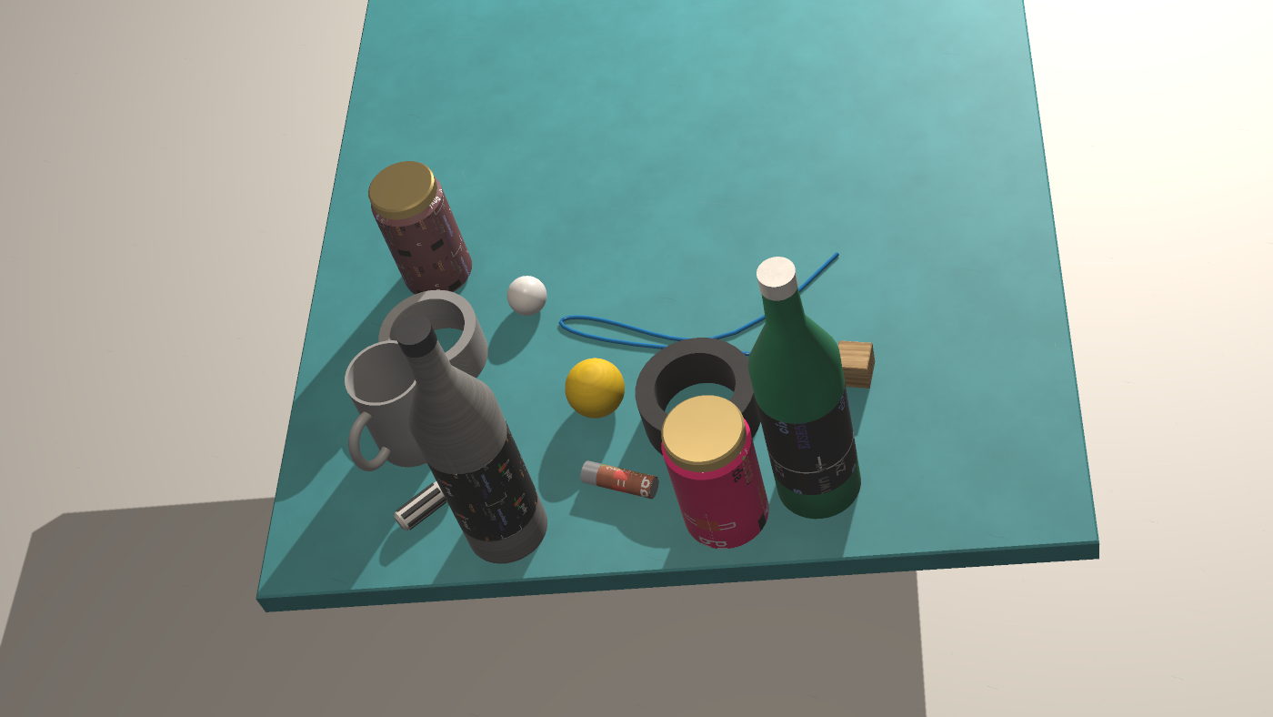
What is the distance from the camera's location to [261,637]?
2519 mm

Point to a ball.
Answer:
[526,296]

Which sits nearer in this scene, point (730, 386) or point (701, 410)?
point (701, 410)

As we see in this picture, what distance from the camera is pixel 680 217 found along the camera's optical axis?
1.814 metres

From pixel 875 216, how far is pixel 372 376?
0.523m

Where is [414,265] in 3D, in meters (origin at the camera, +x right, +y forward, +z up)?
(-0.222, 1.765, 0.093)

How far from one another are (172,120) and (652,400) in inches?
74.23

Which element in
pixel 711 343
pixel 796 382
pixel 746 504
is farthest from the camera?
pixel 711 343

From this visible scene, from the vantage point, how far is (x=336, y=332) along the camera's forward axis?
181.0 cm

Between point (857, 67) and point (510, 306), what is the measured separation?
0.467 m

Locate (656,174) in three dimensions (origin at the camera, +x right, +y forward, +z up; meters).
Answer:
(0.022, 1.857, 0.194)

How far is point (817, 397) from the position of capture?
1.427 metres

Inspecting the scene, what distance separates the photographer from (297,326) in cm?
286.4

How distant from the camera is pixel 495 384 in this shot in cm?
173.0

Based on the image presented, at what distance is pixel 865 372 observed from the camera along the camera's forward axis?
1.621m

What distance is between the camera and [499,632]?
2448 mm

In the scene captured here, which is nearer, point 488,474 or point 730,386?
point 488,474

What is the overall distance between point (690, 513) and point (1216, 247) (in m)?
1.379
